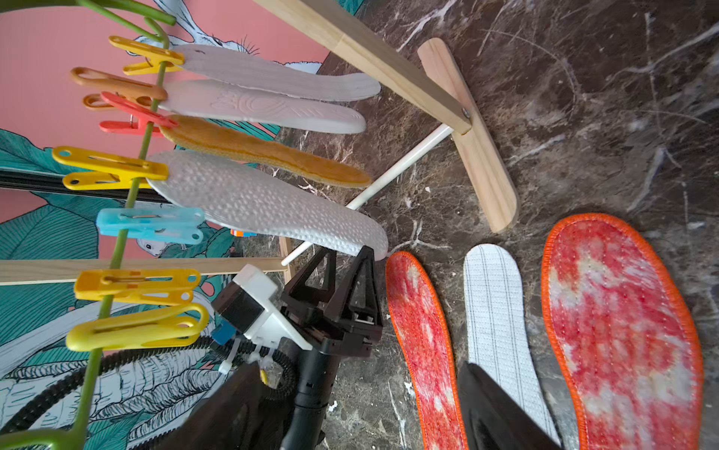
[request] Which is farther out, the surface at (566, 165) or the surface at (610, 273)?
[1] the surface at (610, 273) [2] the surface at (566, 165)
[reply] [2] the surface at (566, 165)
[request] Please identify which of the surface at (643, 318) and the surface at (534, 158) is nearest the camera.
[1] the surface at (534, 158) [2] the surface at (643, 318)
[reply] [2] the surface at (643, 318)
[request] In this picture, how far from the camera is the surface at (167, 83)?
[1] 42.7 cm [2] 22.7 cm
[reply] [2] 22.7 cm
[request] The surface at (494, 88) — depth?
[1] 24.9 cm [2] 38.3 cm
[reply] [1] 24.9 cm
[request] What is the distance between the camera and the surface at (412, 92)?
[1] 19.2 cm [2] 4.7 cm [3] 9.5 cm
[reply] [1] 19.2 cm
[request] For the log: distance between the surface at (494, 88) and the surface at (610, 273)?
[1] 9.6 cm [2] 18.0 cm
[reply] [2] 18.0 cm
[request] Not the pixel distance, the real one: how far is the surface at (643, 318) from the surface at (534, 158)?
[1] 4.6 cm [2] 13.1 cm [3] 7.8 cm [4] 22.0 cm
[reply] [2] 13.1 cm
